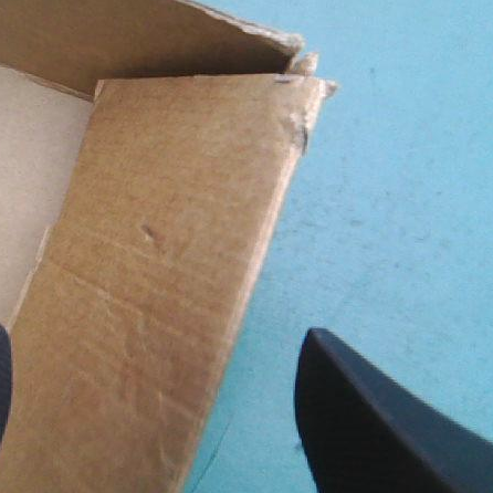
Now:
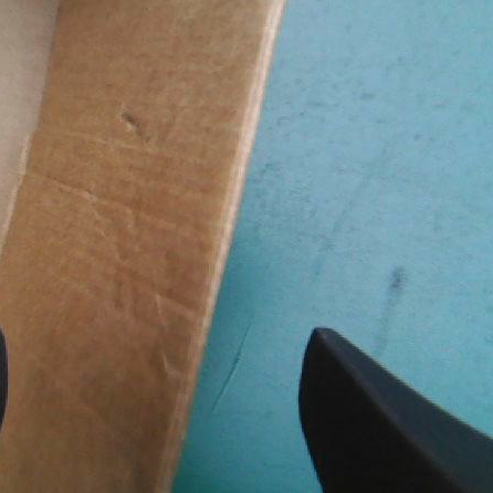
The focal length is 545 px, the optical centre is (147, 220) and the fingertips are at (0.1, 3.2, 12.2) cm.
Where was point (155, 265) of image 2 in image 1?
[160, 366]
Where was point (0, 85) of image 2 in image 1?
[20, 172]
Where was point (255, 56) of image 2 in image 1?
[269, 201]
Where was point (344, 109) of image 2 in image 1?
[333, 232]
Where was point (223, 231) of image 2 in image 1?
[226, 346]
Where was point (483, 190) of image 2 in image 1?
[453, 322]
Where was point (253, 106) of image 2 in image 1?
[262, 242]
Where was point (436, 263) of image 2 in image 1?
[404, 384]
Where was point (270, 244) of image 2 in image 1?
[255, 349]
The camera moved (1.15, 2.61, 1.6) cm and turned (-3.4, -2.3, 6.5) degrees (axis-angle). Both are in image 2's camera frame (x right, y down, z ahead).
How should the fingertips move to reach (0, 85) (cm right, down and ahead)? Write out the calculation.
Match in image 1: (20, 172)
Lens distortion: small
Corrected for the turn = (20, 172) rotated by (3.4, 2.3, -6.5) degrees = (36, 153)
Disparity in y = 153 - 85 = 68 px
Pixels from centre = 153 - 220 = -67 px
Depth = (focal length * move down - pixels from centre * move ahead) / disparity = (545 * 2.61 - (-67) * 1.6) / 68 = (1422.45 - (-107.2)) / 68 = 1529.65 / 68 = 22.5 cm
Right of the camera = (x - centre x) * depth / focal length = (0 - 147) * 22.5 / 545 = -6.1 cm
Down from the camera = (y - centre y) * depth / focal length = (85 - 220) * 22.5 / 545 = -5.6 cm
Offset = (right, down, depth) - fingertips = (-6.1, -5.6, 22.5) - (0.1, 3.2, 12.2) = (-6.2, -8.8, 10.3) cm
Between the fingers? no
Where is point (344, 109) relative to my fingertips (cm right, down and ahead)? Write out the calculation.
Match in image 1: (333, 232)
Lens distortion: small
Corrected for the turn = (333, 232) rotated by (3.4, 2.3, -6.5) degrees = (356, 177)
Disparity in y = 177 - 109 = 68 px
Pixels from centre = 177 - 220 = -43 px
Depth = (focal length * move down - pixels from centre * move ahead) / disparity = (545 * 2.61 - (-43) * 1.6) / 68 = (1422.45 - (-68.8)) / 68 = 1491.25 / 68 = 21.9 cm
Right of the camera = (x - centre x) * depth / focal length = (344 - 147) * 21.9 / 545 = 7.9 cm
Down from the camera = (y - centre y) * depth / focal length = (109 - 220) * 21.9 / 545 = -4.5 cm
Offset = (right, down, depth) - fingertips = (7.9, -4.5, 21.9) - (0.1, 3.2, 12.2) = (7.8, -7.7, 9.7) cm
Between the fingers? no
